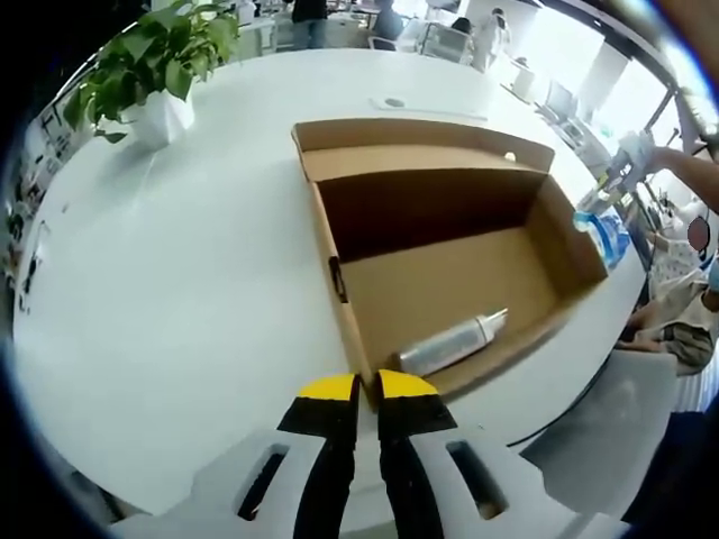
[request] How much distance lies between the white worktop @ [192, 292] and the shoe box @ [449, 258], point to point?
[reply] 27.6 cm
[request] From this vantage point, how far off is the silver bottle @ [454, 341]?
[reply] 17.9 cm
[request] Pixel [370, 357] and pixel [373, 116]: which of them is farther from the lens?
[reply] pixel [373, 116]
